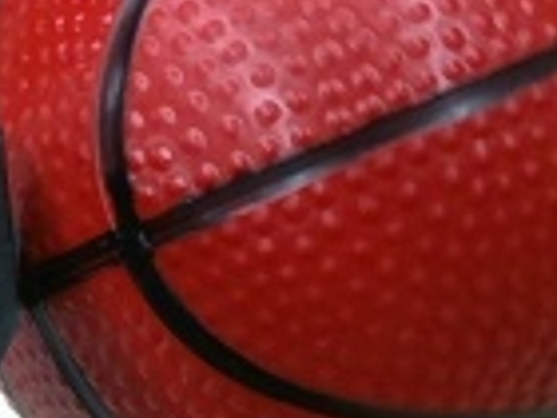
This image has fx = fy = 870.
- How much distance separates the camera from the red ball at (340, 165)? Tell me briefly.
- About 3.1 inches from the camera.
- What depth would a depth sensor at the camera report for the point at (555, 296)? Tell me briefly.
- Somewhere near 3.4 inches.
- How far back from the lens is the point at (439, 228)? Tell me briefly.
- Roughly 3.2 inches.
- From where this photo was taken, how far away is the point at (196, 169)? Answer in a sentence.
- The depth is 3.2 inches.
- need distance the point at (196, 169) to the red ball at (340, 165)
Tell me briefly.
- About 0.5 inches apart.
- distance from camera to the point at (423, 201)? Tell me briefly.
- About 3.2 inches.
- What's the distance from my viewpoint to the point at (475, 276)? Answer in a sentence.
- I'd say 3.3 inches.
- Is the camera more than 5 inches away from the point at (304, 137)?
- no
